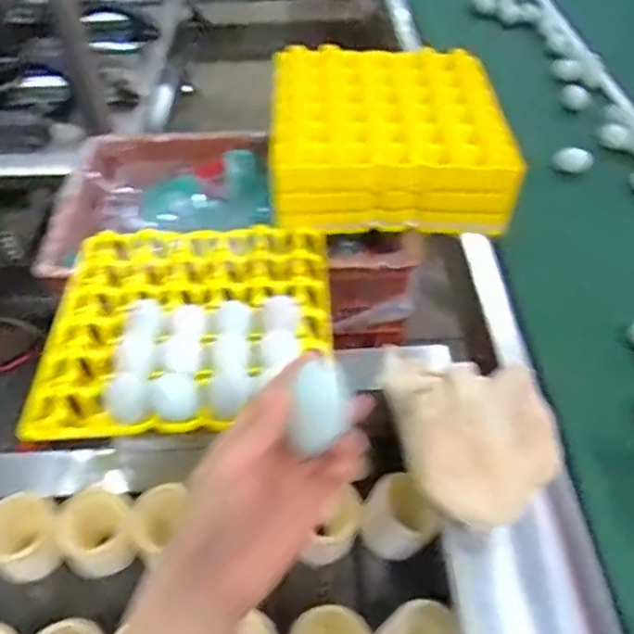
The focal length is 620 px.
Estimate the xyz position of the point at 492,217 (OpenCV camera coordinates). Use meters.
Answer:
(0.218, -0.123, 0.773)

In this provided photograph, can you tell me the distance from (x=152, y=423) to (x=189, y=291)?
7.27 inches

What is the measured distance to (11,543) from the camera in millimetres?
535

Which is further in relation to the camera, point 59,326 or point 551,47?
point 551,47

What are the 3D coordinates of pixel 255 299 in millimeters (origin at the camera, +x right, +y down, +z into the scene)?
(-70, -20, 713)

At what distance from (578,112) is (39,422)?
3.654ft

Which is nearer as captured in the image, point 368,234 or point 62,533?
point 62,533

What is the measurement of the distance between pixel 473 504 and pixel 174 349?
0.315 metres

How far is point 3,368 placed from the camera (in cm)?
180.8

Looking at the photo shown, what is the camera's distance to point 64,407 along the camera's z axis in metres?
0.606

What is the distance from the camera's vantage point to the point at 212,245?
0.778m

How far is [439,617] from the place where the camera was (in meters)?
0.470

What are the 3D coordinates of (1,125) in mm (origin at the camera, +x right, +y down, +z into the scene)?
(-734, -445, 1452)

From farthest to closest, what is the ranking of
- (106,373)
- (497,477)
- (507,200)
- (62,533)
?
(507,200), (106,373), (62,533), (497,477)

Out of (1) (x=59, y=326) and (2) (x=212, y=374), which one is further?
(1) (x=59, y=326)

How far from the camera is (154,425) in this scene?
0.581 m

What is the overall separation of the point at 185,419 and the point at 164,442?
0.169 ft

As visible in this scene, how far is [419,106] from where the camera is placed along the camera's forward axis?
0.807 meters

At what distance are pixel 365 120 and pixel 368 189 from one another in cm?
10.2

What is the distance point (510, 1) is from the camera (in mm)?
1685

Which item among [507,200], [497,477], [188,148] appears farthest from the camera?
[188,148]

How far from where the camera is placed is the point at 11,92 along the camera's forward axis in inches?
62.70

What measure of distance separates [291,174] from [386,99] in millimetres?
179
